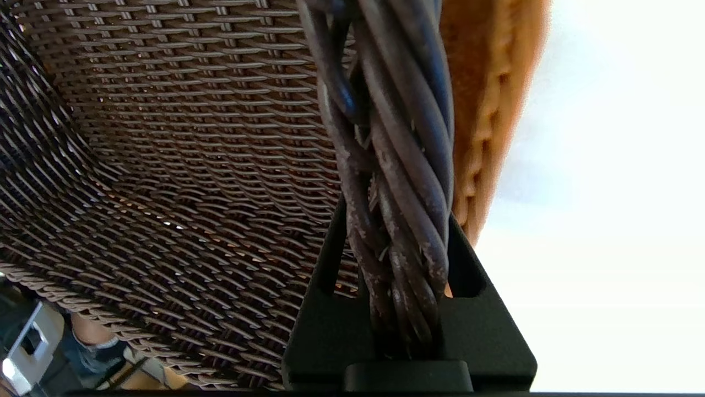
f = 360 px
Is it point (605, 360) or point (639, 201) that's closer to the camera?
Point (639, 201) is nearer.
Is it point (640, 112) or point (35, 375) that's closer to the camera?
Point (640, 112) is nearer.
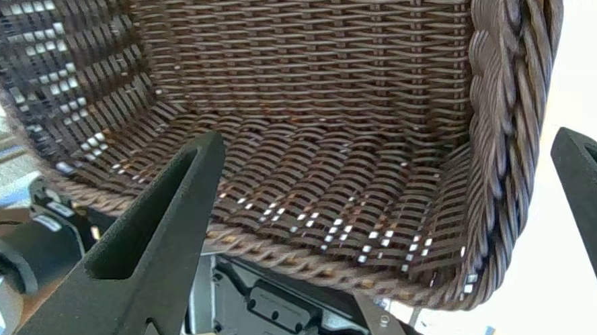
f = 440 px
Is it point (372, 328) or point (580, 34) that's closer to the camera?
Point (580, 34) is nearer.
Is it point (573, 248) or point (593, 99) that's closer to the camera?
Point (593, 99) is nearer.
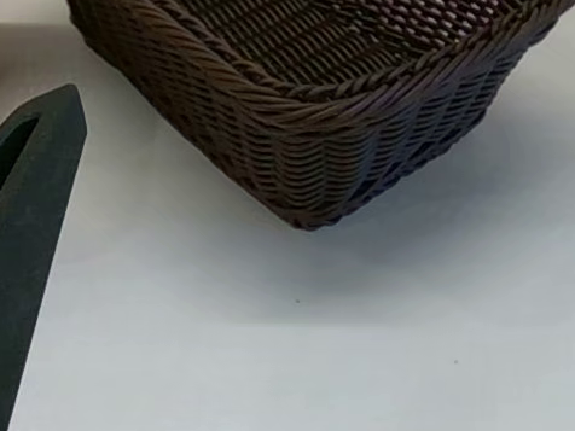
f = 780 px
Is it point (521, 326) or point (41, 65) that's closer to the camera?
Point (521, 326) is nearer.
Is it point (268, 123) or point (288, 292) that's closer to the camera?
Point (268, 123) is nearer.
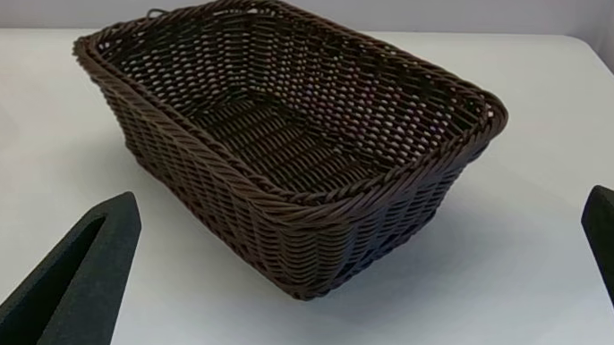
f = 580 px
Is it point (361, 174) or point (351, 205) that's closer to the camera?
Point (351, 205) is nearer.
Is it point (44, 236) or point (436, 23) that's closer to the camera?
Point (44, 236) is nearer.
